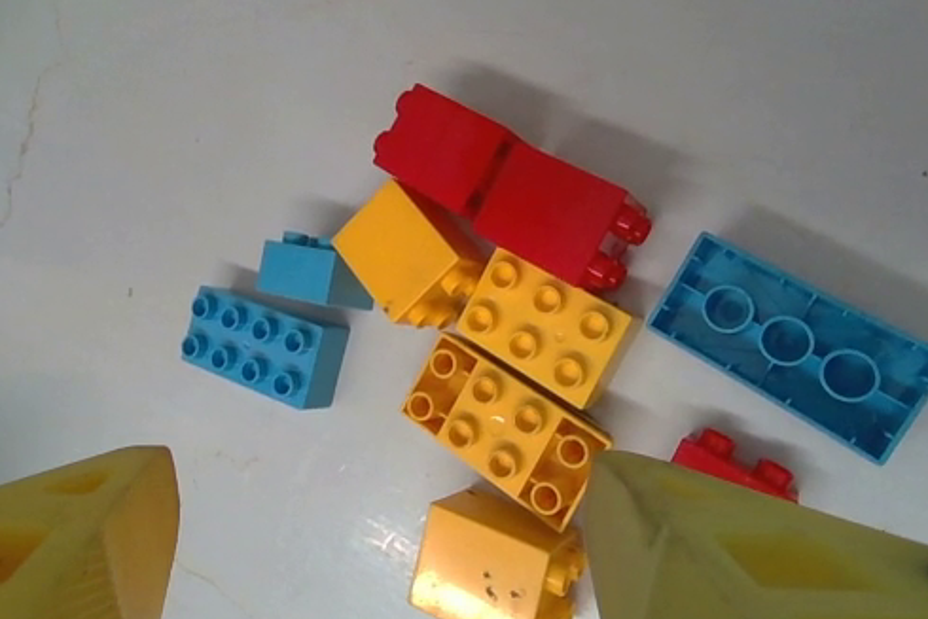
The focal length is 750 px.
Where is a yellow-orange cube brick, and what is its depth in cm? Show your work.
Position in the image: (495, 570)
Endpoints: (421, 540), (573, 605)
Size in the image = sqrt((573 - 421)^2 + (605 - 540)^2) = 165 px
Physical size: about 5.0 cm
Depth = focal length * physical size / size in the image = 750 * 5.0 / 165 = 22.7 cm
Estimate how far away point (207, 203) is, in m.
0.33
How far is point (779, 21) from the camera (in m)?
0.23
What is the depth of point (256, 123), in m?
0.33
